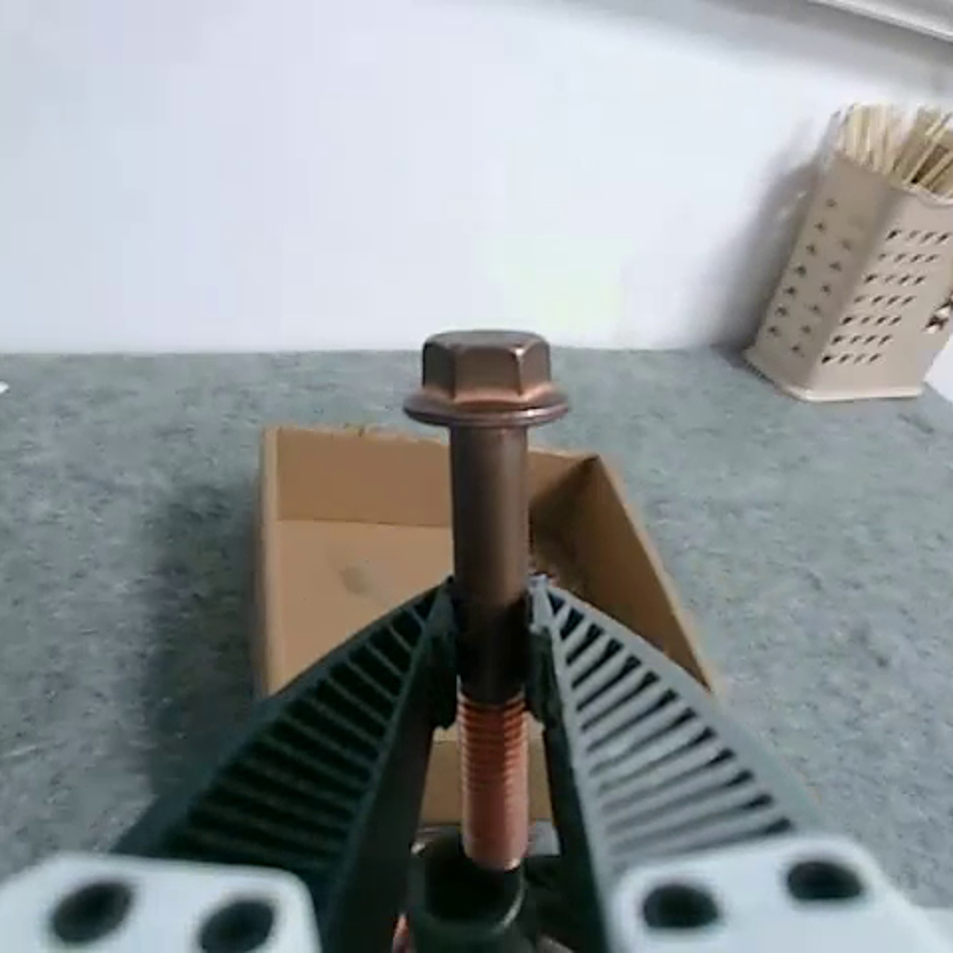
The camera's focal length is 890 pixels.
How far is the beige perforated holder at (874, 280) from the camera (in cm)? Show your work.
Real span ≈ 15.5 cm
Edge pixels: (821, 400), (925, 192)
Span in pixels = √((925 - 821)² + (400 - 192)²) = 233 px
Depth = focal length · real span / span in pixels = 890 · 15.5 / 233 = 59.2 cm
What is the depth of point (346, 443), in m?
0.379
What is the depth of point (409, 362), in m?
0.537
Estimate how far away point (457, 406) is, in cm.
10.8
